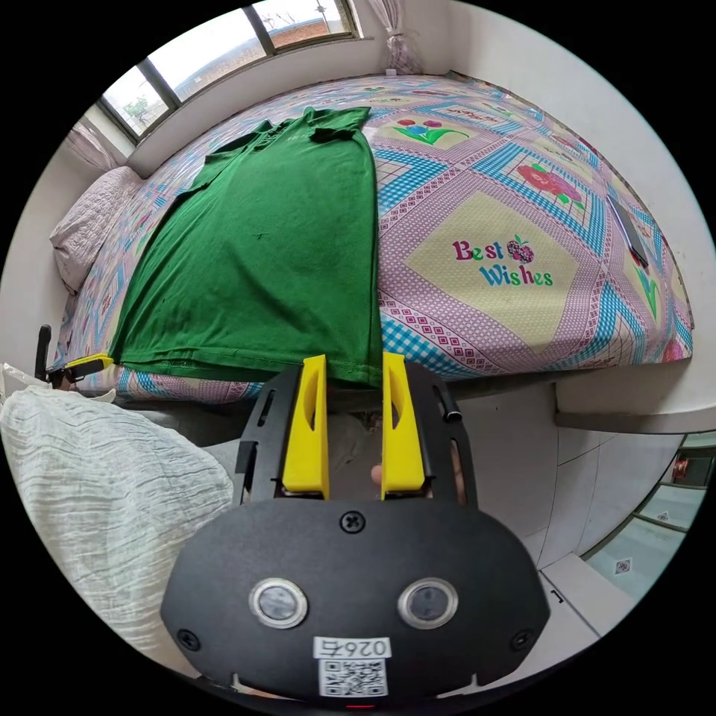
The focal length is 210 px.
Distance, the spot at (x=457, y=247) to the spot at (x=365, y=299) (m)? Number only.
0.118
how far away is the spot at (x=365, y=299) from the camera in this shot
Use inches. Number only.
7.4
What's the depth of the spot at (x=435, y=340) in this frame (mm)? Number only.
176
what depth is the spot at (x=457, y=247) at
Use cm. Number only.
19.0
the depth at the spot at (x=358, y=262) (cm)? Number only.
19.7
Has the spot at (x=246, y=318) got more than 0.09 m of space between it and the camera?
Yes.
